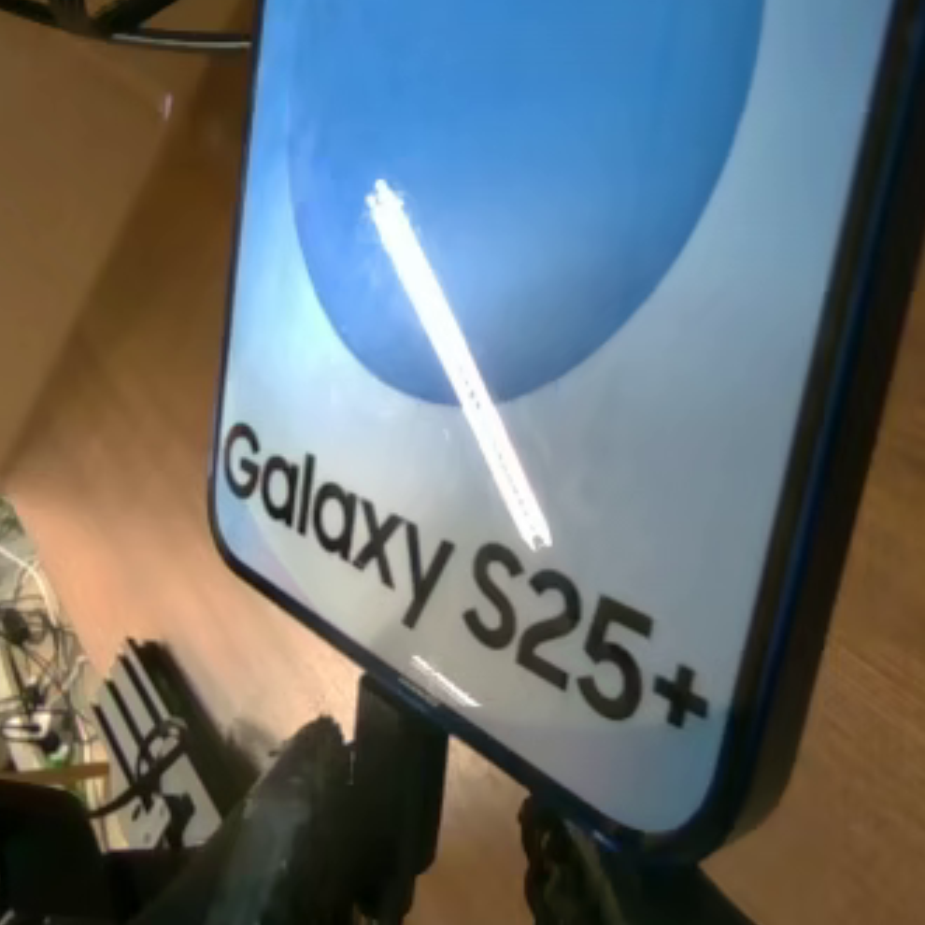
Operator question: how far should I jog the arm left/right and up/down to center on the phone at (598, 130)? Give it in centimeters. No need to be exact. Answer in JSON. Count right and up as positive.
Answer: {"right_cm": 1, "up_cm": 6}
